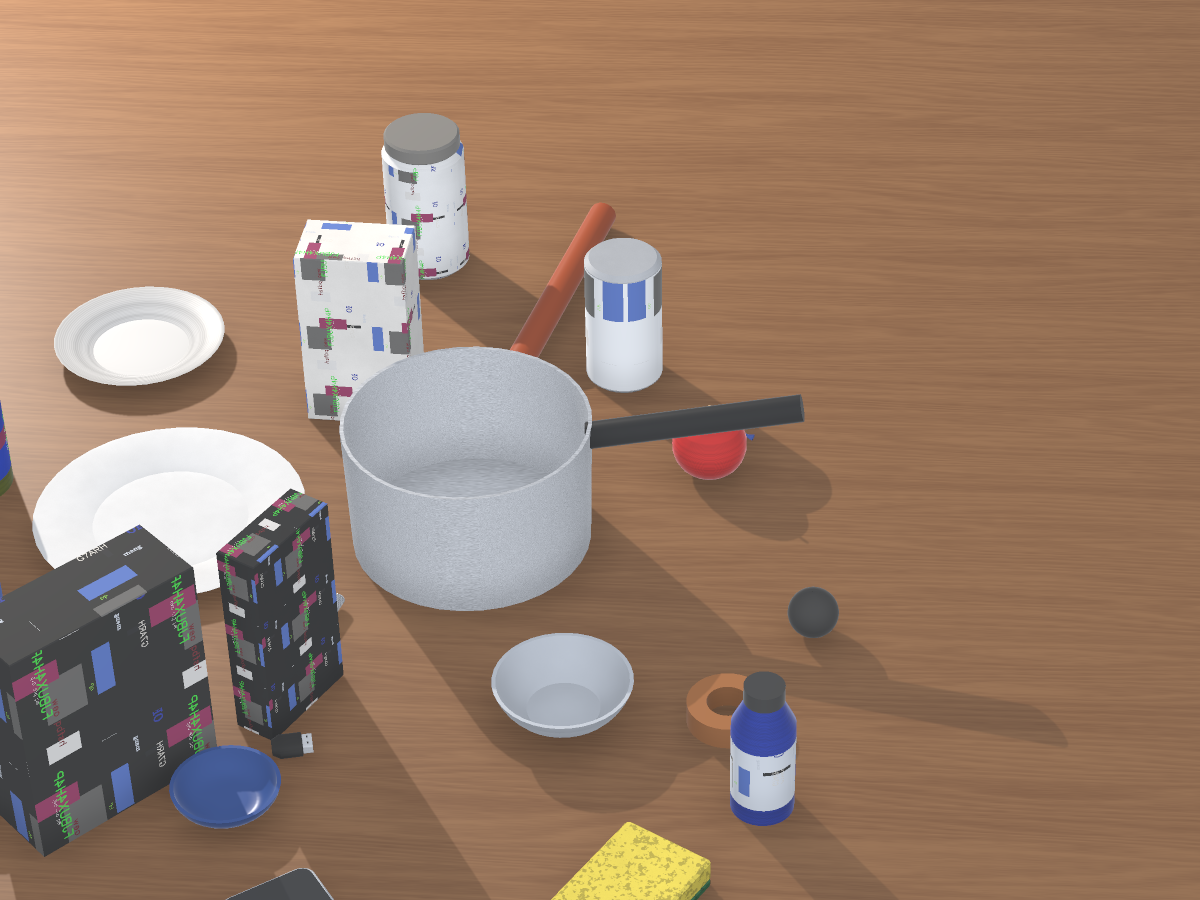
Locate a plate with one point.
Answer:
(162, 495)

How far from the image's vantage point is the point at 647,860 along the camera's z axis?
6.901 feet

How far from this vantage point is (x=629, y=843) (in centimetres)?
211.7

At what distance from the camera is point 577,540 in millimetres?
2380

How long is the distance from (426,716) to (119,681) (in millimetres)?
256

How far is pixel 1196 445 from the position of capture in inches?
98.71

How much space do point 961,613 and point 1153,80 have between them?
0.847 meters

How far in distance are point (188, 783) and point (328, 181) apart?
0.831 metres

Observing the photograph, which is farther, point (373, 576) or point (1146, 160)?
point (1146, 160)

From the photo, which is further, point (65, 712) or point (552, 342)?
point (552, 342)

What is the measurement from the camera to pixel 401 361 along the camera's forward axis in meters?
2.427

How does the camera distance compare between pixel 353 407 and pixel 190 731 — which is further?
pixel 353 407

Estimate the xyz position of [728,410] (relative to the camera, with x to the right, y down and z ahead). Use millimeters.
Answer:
(100, -31, 2335)

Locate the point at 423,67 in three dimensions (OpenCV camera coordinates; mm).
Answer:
(-178, -387, 3021)

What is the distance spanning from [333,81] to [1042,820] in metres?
1.208

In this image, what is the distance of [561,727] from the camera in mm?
2201

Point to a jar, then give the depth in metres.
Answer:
(428,189), 2.654 metres

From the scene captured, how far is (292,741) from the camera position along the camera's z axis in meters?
2.224

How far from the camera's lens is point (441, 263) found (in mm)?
2706
